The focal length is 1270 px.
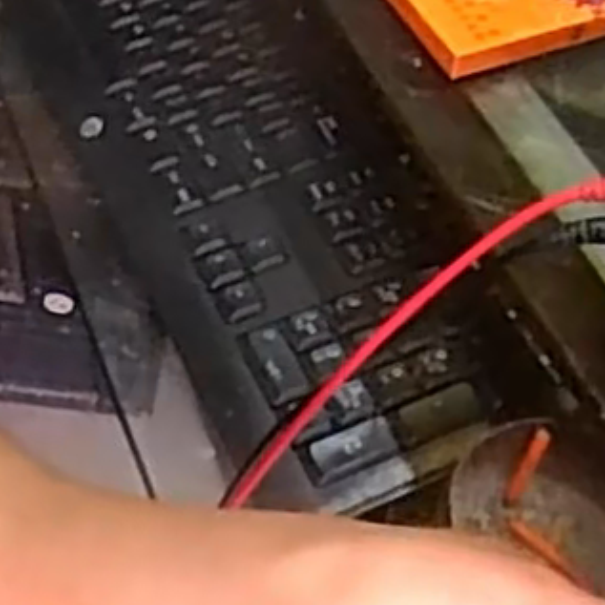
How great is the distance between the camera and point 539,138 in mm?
468

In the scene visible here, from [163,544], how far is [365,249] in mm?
325

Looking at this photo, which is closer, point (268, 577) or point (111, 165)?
point (268, 577)

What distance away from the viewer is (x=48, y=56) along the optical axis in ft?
2.065

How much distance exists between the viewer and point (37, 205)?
1.048m

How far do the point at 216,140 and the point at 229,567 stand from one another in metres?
0.380

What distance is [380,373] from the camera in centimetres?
51.7

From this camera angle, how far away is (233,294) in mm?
536

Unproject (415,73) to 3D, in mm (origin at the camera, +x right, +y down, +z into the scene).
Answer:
(42, -86, 475)

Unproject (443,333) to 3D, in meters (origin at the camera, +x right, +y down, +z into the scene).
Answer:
(0.057, 0.012, 0.523)

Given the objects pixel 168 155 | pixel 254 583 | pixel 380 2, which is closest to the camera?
pixel 254 583

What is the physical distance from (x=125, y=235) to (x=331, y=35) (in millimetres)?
159

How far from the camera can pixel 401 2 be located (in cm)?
48.0

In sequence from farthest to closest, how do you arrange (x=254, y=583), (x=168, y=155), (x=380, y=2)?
(x=168, y=155) > (x=380, y=2) > (x=254, y=583)

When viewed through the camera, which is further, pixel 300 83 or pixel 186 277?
pixel 300 83

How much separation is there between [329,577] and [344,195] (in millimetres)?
355

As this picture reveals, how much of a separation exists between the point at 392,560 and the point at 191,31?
44.8cm

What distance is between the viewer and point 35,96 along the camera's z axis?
61.4 cm

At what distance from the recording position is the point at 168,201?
0.569 metres

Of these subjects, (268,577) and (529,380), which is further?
(529,380)

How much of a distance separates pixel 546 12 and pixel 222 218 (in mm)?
169

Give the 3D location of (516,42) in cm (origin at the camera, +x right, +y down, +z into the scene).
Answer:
(7.9, -9.6, 46.8)

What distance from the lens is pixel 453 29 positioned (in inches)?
18.37
